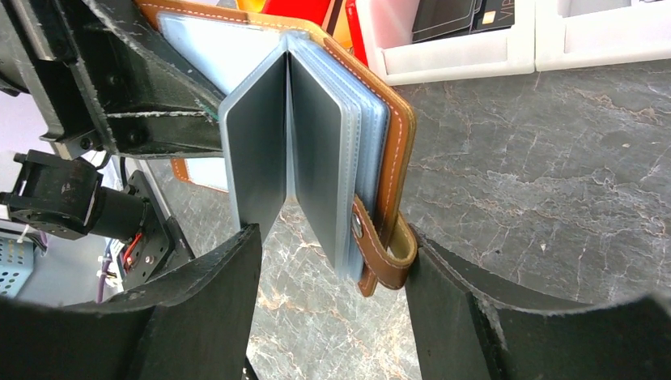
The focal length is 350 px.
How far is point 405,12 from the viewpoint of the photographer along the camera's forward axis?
1.005 ft

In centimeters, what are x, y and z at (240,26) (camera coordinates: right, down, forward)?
(-3.9, -6.8, 14.4)

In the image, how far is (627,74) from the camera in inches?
8.49

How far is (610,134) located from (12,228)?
35.87 inches

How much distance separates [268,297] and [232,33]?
23.9cm

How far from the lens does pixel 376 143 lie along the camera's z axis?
110mm

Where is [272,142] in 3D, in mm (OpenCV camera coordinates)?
(-27, -20, 147)

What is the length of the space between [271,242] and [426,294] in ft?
0.827

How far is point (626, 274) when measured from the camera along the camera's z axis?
0.607 ft

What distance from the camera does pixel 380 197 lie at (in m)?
0.121

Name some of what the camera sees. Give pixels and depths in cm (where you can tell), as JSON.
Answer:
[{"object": "white bin", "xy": [455, 63], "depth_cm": 24.7}, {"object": "clear sleeves", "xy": [350, 150]}]

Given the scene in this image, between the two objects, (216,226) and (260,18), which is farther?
(216,226)

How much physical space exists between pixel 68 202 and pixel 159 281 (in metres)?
0.389

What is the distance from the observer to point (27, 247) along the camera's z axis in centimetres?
67.4

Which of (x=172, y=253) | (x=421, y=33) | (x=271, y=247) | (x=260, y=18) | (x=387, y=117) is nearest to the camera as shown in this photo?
(x=387, y=117)

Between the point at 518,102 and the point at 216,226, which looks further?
the point at 216,226

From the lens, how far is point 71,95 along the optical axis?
0.549 feet

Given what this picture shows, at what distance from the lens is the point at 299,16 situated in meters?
0.373
